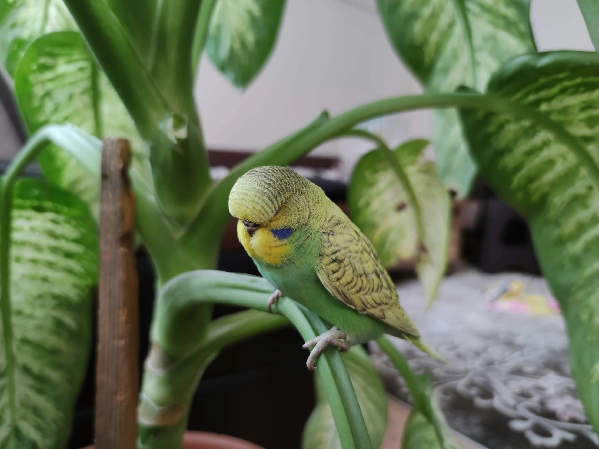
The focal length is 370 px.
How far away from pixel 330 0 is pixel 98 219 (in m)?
2.14

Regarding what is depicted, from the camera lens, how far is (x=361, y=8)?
7.24 ft

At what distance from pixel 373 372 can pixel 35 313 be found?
36 cm

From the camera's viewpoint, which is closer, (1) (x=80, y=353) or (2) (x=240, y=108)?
(1) (x=80, y=353)

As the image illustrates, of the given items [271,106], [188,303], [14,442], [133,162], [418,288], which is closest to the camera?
[188,303]

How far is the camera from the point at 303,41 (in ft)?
6.94

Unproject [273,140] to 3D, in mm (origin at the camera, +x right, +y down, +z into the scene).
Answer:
(-152, -504, 2199)

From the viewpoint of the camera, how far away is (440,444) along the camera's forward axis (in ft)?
0.96

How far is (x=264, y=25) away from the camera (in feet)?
1.71

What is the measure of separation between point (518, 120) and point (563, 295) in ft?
0.50

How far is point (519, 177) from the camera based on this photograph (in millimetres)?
319

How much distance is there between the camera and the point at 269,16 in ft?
1.70

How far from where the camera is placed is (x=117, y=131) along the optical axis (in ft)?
1.52

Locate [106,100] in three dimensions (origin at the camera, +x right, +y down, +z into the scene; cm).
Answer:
(-24, -15, 45)

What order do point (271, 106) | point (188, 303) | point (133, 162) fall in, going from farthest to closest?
point (271, 106)
point (133, 162)
point (188, 303)

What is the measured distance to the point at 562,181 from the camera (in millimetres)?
305

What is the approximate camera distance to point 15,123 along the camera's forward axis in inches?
30.9

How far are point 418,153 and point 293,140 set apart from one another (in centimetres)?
28

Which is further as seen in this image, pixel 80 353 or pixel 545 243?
pixel 80 353

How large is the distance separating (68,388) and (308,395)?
1.72 feet

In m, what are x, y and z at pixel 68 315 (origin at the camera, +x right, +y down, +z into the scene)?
(-0.24, 0.09, 0.38)

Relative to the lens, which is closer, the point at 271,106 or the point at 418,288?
the point at 418,288

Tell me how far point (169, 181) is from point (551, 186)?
31 cm
